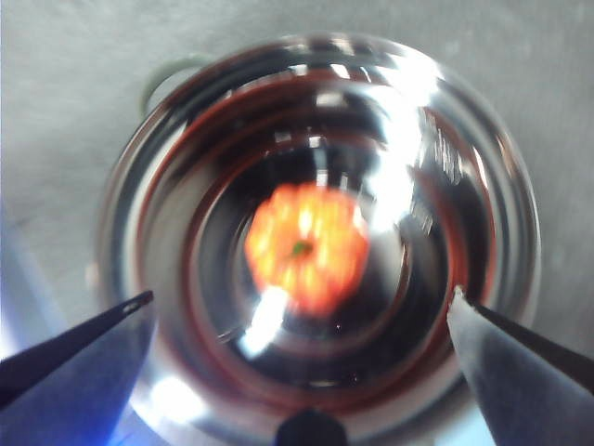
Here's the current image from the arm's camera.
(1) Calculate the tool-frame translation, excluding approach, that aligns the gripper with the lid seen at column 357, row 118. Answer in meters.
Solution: right by 0.036 m, up by 0.036 m
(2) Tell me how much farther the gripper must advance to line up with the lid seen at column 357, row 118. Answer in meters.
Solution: about 0.167 m
